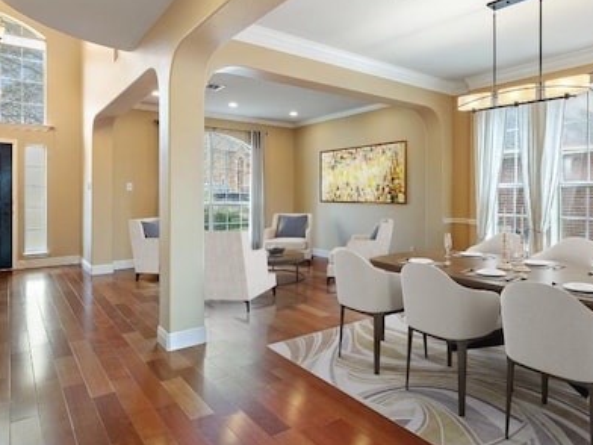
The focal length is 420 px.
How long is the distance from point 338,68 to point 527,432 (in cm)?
362

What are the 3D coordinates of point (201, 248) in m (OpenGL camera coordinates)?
(-0.76, -0.21, -3.70)

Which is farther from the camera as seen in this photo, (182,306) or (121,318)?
(121,318)

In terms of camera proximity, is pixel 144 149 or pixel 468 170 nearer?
pixel 468 170

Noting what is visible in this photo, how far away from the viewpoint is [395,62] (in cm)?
461

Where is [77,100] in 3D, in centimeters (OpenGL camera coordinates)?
(-370, 213, -768)

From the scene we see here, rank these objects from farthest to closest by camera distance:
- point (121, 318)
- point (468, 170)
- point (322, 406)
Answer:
point (468, 170) → point (121, 318) → point (322, 406)

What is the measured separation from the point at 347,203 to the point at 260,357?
4.72m

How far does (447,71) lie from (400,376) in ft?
12.2

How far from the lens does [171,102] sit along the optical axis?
11.4 feet

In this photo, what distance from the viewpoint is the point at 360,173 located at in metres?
7.27

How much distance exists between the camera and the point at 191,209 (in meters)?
3.59

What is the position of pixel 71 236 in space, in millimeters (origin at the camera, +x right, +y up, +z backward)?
(-3753, -206, -7784)

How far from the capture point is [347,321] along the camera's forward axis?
4161 millimetres

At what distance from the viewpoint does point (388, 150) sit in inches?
263

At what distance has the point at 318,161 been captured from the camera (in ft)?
27.3

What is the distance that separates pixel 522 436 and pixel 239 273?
3.08 metres

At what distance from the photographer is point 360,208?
24.3ft

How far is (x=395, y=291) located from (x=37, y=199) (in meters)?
6.80

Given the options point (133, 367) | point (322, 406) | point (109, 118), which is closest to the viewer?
point (322, 406)

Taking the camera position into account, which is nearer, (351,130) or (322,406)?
(322,406)

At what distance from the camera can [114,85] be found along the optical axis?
5364mm

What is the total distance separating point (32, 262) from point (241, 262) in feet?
15.5
